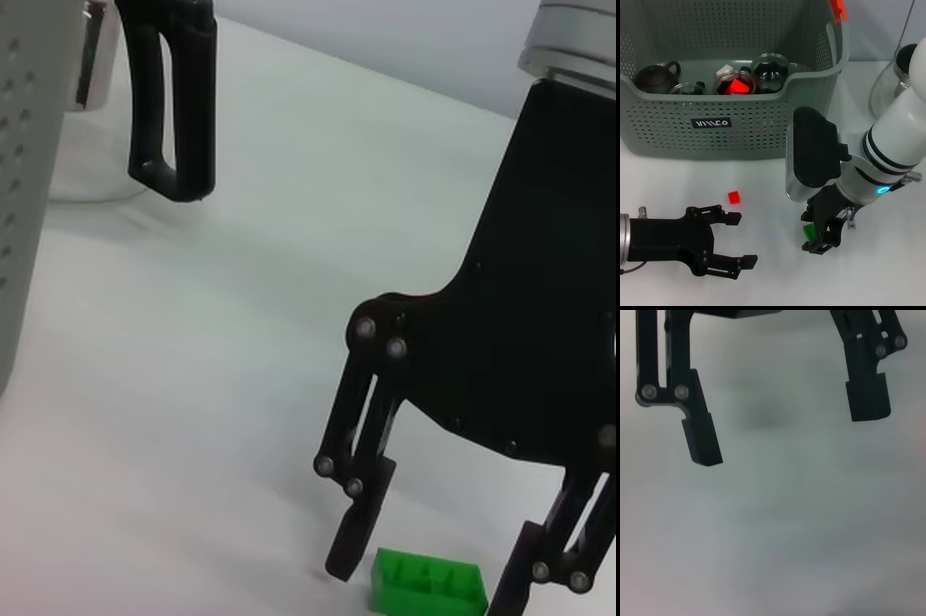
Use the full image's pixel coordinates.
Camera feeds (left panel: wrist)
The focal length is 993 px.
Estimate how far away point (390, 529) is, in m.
0.323
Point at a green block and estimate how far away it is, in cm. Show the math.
Location: (425, 587)
Endpoints: (371, 579), (485, 600)
Size in pixels = √((485 − 371)² + (600 − 579)²) = 116 px
Real size ≈ 3.3 cm
Distance = focal length × real size / size in pixels = 993 × 3.3 / 116 = 28.2 cm
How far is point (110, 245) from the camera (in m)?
0.446
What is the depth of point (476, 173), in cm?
66.6
